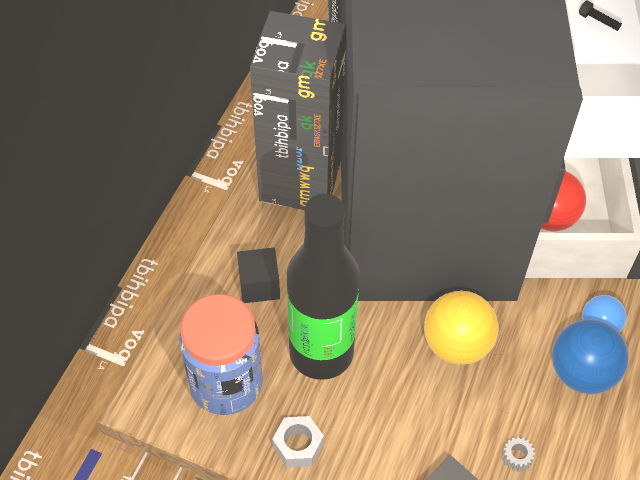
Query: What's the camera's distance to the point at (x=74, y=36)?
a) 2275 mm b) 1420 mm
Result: b
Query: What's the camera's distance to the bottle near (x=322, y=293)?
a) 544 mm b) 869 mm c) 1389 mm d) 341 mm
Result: b
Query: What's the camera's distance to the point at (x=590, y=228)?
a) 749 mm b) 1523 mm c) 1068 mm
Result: c
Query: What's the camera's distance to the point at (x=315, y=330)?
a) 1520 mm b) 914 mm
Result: b
